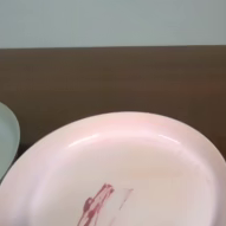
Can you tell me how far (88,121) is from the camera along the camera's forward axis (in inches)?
15.08

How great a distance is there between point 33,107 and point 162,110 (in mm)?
165

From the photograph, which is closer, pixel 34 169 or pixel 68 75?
pixel 34 169

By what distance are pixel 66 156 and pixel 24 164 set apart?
39 millimetres

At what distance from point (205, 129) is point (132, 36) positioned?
268 millimetres

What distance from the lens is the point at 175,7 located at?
593mm

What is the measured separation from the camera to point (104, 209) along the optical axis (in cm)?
32.1

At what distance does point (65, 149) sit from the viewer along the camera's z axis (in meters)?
0.372

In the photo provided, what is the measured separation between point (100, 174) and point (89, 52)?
1.083 feet

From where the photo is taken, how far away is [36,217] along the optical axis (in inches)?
12.72

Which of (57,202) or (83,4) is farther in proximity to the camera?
(83,4)

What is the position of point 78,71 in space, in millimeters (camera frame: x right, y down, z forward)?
(-49, -62, 582)

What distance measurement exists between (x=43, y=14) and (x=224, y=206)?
0.464 meters

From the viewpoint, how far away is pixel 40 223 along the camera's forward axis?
0.318 metres

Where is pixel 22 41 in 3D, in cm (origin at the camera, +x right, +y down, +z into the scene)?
(-15.3, -12.2, 67.6)

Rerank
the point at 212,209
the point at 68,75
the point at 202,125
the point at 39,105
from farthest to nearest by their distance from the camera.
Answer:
the point at 68,75, the point at 39,105, the point at 202,125, the point at 212,209

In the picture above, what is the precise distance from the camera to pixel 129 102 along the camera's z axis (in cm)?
48.6

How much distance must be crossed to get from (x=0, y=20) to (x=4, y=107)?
0.288 meters

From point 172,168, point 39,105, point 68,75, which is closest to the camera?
point 172,168

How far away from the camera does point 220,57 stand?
1.872 ft

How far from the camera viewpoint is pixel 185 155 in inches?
13.75

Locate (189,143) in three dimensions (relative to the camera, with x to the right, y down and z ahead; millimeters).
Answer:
(72, 28, 351)
